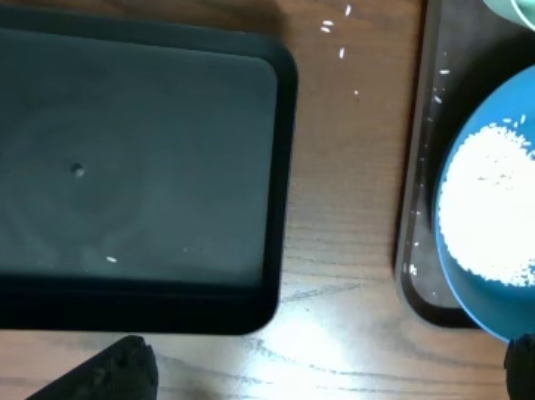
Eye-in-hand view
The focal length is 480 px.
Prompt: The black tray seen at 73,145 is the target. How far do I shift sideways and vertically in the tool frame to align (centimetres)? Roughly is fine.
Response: left: 16 centimetres and down: 3 centimetres

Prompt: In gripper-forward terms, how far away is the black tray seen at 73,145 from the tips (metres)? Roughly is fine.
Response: 0.21 metres

